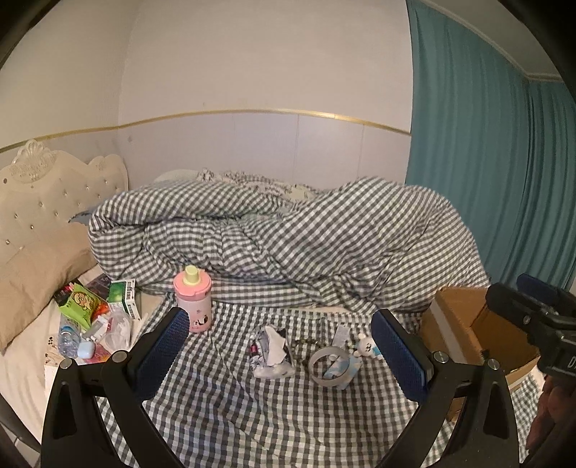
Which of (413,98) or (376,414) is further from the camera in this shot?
(413,98)

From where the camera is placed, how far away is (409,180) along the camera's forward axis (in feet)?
4.118

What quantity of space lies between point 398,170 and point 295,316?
117.4cm

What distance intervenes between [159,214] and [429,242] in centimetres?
73.2

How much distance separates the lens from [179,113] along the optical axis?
114.1 centimetres

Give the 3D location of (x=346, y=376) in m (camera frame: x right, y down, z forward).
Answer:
(0.129, 0.248, 0.360)

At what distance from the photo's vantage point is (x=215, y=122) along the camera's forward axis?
3.818 ft

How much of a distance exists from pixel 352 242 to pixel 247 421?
431 millimetres

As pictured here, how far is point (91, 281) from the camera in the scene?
0.525 metres

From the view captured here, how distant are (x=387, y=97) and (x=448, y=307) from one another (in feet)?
4.141

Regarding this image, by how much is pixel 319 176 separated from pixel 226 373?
1171 millimetres

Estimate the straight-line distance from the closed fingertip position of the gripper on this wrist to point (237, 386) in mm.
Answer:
324

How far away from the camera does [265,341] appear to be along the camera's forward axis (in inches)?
15.72

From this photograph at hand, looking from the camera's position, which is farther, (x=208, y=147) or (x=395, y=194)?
(x=208, y=147)

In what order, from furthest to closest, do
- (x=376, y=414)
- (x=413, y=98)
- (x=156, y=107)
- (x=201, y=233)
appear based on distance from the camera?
(x=156, y=107) → (x=413, y=98) → (x=201, y=233) → (x=376, y=414)

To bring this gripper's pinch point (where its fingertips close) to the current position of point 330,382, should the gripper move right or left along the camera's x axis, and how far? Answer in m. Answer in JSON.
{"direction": "right", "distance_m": 0.094}

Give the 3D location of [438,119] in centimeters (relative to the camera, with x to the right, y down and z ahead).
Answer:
(108.5, -86.7, 102.9)

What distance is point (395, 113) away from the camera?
1044 mm

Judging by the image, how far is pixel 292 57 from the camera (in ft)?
3.128

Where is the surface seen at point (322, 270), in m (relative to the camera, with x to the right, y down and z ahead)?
(0.104, 0.058, 0.525)

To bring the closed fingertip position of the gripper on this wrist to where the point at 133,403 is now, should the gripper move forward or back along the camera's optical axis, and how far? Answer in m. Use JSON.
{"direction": "back", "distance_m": 0.088}

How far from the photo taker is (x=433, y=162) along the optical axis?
3.857 ft

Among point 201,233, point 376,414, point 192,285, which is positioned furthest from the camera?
point 201,233

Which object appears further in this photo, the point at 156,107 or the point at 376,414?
the point at 156,107

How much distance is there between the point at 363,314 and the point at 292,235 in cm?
28.8

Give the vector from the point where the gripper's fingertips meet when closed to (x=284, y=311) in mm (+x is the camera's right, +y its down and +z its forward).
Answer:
(13, 130, 419)

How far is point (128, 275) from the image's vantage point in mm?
506
